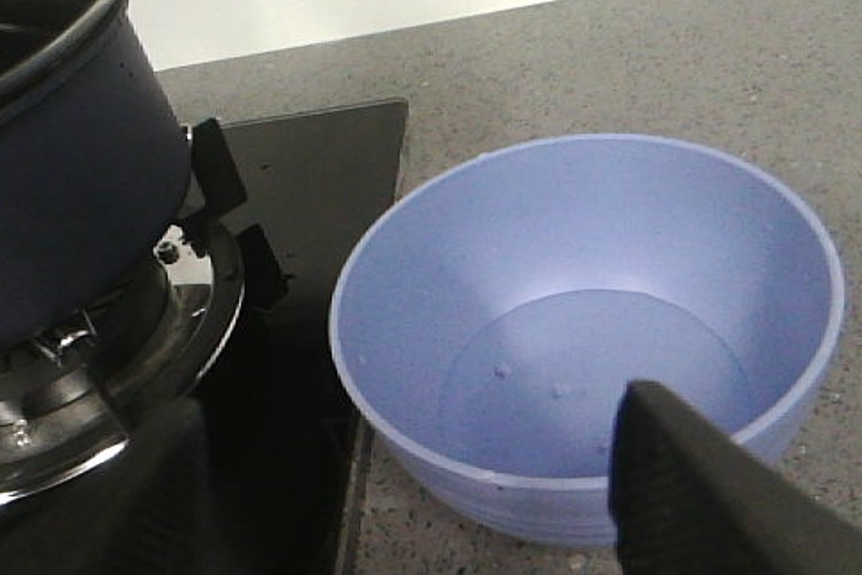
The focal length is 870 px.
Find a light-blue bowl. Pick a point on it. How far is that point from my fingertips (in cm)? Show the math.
Where the fingertips would meet: pixel (417, 453), depth ≈ 11.7 cm
Light-blue bowl: pixel (570, 268), depth ≈ 33.2 cm
Ahead = object depth - fingertip depth = 33.2 - 11.7 = 21.5 cm
Right of the fingertips ≈ 5.9 cm
Down from the fingertips ≈ -1.2 cm
Total distance = √(ahead² + right² + down²) = √(21.5² + 5.9² + (-1.2)²) = 22.3 cm
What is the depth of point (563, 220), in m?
0.326
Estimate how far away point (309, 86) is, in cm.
55.0
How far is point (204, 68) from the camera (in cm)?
60.4
